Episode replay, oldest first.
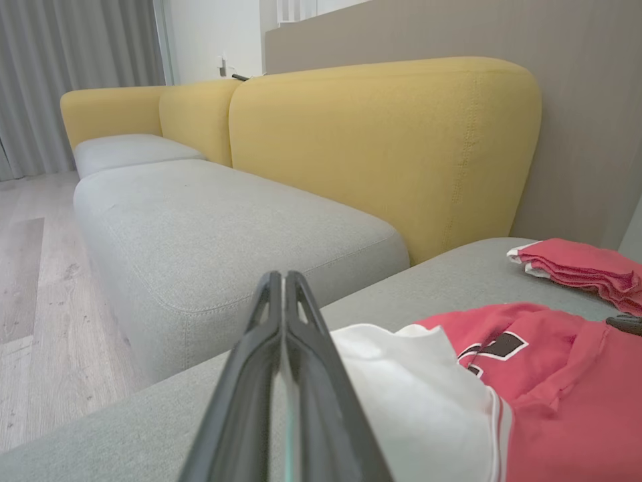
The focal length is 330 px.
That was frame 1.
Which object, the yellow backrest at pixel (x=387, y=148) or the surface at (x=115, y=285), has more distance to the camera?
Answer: the yellow backrest at pixel (x=387, y=148)
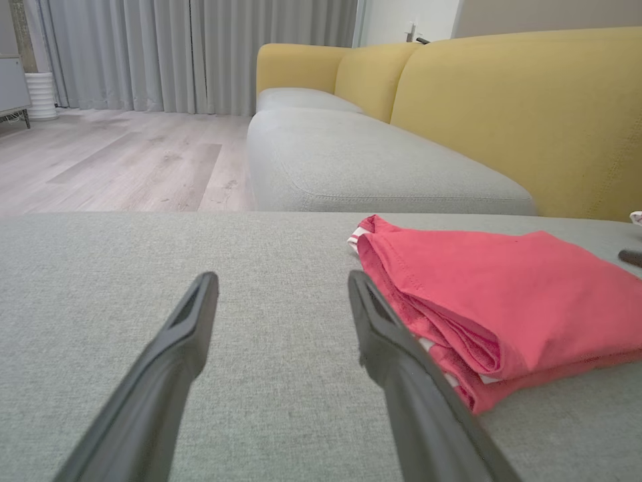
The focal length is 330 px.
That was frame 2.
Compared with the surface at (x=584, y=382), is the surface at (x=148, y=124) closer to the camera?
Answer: no
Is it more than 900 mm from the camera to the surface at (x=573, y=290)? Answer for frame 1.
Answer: no
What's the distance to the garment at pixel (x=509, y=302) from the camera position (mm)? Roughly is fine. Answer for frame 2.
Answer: ~217 mm
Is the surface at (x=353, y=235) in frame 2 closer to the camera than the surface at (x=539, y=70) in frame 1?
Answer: yes
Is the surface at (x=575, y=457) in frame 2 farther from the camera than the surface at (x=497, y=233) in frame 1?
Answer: no
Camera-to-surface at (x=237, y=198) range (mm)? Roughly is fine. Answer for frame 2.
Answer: ~1399 mm
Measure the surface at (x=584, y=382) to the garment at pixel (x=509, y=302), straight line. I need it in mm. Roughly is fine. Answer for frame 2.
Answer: ~67 mm
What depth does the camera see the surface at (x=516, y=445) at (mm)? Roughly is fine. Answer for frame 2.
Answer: ~170 mm
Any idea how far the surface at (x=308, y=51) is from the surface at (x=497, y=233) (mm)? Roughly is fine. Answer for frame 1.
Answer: ~1050 mm
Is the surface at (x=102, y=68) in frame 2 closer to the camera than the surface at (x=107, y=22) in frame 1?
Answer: no
